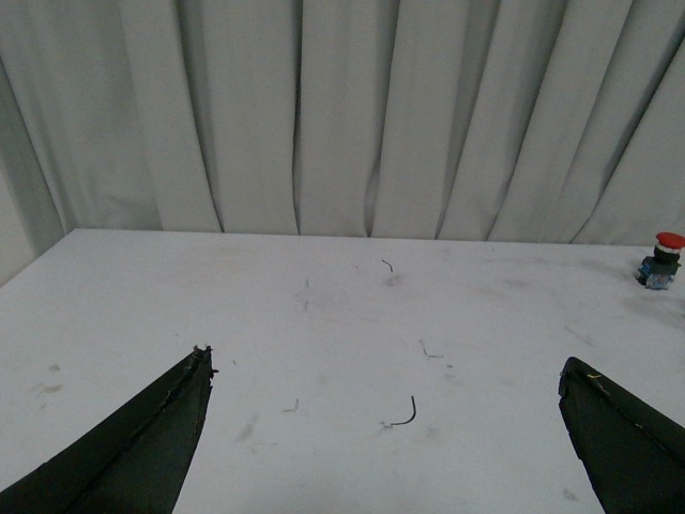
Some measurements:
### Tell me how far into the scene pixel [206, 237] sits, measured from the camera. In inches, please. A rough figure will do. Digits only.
27

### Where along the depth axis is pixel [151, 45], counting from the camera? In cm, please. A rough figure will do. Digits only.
51

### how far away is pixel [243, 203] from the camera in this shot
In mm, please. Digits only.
659

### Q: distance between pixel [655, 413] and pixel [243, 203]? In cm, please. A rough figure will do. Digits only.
63

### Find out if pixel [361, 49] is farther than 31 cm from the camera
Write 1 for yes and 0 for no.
1

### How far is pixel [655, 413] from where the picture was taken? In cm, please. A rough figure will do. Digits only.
8

